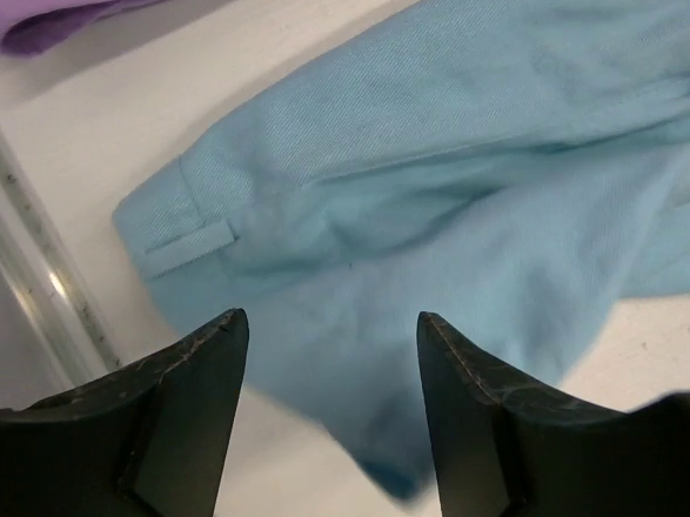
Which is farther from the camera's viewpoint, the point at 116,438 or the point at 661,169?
the point at 661,169

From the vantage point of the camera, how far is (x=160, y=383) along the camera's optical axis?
86mm

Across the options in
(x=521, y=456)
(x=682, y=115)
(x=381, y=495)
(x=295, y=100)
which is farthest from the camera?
(x=381, y=495)

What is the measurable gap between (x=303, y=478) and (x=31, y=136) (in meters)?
0.25

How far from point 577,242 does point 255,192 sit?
0.16 metres

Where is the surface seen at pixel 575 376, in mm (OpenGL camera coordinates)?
(149, -76, -294)

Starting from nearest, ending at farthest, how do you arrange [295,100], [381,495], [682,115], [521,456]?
[521,456] < [295,100] < [682,115] < [381,495]

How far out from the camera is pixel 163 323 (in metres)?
0.26

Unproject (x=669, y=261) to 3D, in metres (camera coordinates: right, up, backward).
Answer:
(0.195, -0.002, -0.273)

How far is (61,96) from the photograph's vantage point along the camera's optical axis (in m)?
0.24

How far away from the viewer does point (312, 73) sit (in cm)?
21.6

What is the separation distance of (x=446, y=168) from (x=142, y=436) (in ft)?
0.65

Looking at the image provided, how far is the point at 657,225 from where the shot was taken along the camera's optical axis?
0.26 metres

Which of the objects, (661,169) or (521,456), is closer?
(521,456)

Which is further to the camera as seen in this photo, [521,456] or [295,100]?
[295,100]

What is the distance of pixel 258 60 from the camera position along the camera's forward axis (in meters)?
0.25

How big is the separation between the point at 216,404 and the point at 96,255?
17.2cm

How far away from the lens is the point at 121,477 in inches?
2.76

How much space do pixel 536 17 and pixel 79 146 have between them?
0.785 ft

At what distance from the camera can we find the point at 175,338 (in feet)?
0.86

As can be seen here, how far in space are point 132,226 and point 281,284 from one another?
77 millimetres

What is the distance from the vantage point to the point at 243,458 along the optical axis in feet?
0.90

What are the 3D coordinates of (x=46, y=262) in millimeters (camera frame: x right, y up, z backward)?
(-167, -2, -257)
